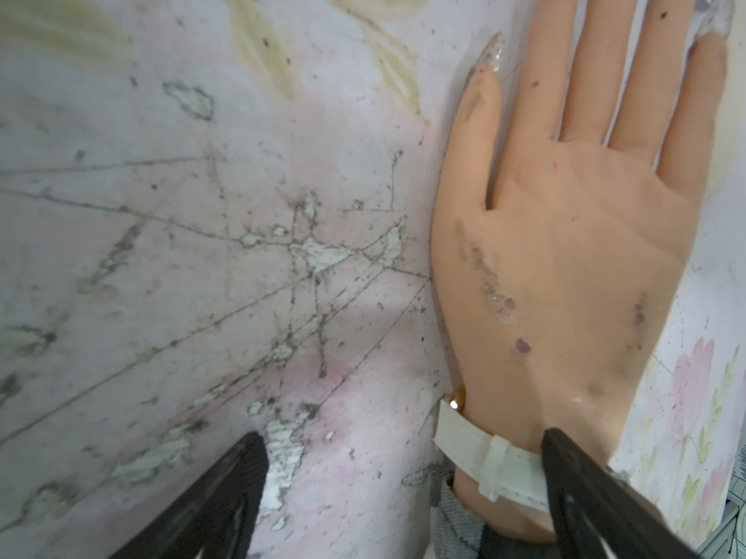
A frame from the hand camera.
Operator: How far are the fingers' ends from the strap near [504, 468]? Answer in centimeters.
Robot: The fingertips are 3.7 cm from the strap near [504, 468].
